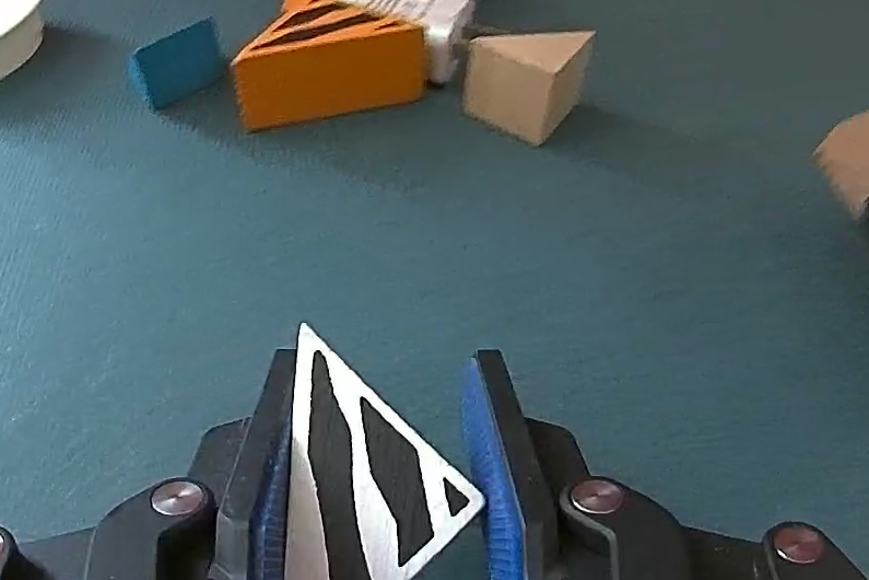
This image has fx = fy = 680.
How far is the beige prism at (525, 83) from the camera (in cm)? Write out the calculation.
Physical span ≈ 3.2 cm
Opposite edges: (519, 137), (532, 34)
Apparent span = √((532 - 519)² + (137 - 34)²) = 104 px
Distance from the camera = focal length · physical span / apparent span = 680 · 3.2 / 104 = 20.9 cm
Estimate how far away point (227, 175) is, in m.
0.20
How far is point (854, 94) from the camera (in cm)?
22.2
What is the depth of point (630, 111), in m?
0.21
